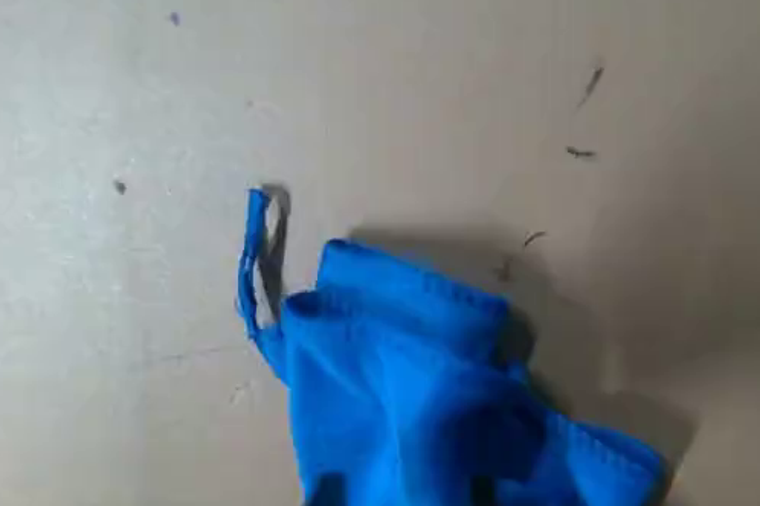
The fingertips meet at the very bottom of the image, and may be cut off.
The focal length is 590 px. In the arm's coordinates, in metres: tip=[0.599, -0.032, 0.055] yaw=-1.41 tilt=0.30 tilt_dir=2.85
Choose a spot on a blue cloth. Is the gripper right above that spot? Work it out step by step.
Blue cloth: pixel (403, 406)
Where the gripper would land: (409, 498)
Error right in the picture: about -0.003 m
Error up in the picture: about 0.023 m
Picture right, in the arm's axes = (cos(yaw), sin(yaw)) = (cos(-1.41), sin(-1.41)) = (0.160, -0.987)
Picture up, in the arm's axes = (-sin(yaw), cos(yaw)) = (0.987, 0.160)
Move = error right * picture right + error up * picture up = -0.003 * (0.160, -0.987) + 0.023 * (0.987, 0.160) = (0.022, 0.007) m
New position = tip + move = (0.599, -0.032) + (0.022, 0.007) = (0.621, -0.025) m
Distance to move = sqrt(0.022^2 + 0.007^2) = 0.023 m
Lined up (within 0.02 m)? 0.023 >= 0.02, so no
